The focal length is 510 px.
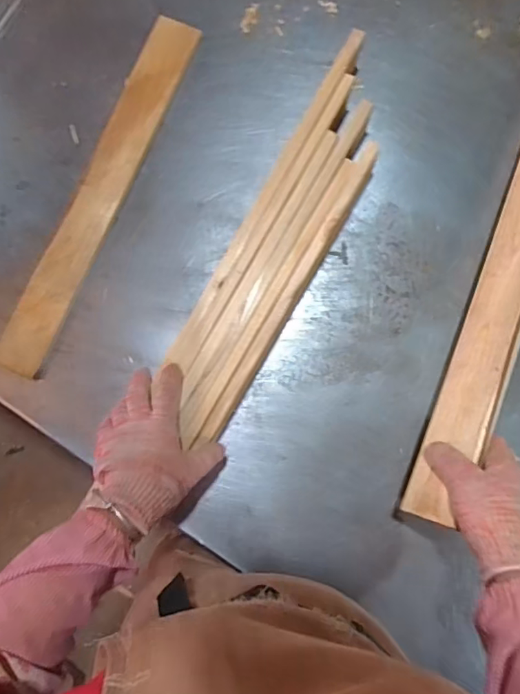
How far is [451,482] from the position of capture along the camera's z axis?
494 millimetres

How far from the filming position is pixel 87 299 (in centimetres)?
61.2

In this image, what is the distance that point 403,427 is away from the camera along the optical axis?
0.61 meters

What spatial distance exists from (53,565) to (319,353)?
1.201 ft

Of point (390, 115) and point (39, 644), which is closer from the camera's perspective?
point (39, 644)

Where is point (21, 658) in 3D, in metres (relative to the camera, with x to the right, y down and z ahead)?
(-0.177, 0.231, 0.361)

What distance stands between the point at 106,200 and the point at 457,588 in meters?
0.61

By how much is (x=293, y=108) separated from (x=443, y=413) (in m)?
0.42

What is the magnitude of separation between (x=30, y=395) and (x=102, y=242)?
203 mm

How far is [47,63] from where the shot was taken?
0.63m

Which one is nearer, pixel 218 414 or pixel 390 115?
pixel 218 414

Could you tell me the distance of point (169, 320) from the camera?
0.62 m

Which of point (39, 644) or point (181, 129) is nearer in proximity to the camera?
point (39, 644)

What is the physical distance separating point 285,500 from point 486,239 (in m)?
0.39

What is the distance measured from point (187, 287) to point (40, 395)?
0.723 ft

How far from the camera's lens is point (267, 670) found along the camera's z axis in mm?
250

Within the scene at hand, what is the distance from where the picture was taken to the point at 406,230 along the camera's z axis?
2.099 ft

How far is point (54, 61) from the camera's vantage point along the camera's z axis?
62.9 centimetres

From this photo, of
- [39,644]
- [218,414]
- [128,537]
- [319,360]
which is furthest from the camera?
[319,360]

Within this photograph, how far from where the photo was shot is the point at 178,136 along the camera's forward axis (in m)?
0.64

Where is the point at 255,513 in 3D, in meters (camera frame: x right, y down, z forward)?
(-0.005, 0.198, 0.597)

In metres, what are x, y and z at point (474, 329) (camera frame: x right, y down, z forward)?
(0.231, -0.018, 0.566)

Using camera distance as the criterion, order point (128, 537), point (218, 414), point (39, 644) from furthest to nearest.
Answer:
point (218, 414) > point (128, 537) > point (39, 644)
